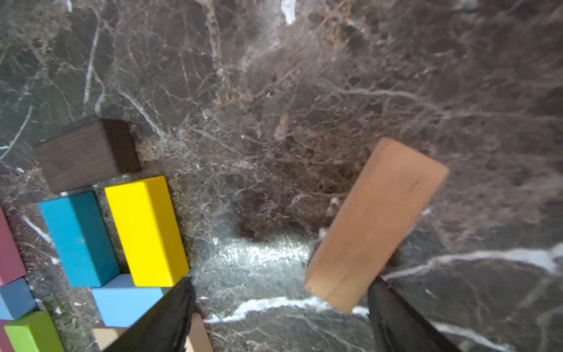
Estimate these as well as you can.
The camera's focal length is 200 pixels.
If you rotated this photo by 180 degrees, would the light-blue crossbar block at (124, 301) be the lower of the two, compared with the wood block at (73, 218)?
No.
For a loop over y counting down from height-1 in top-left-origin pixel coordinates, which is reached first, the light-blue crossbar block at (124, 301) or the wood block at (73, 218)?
The light-blue crossbar block.
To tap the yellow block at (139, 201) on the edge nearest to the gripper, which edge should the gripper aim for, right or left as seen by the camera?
Right.
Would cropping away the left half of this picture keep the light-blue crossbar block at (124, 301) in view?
No.
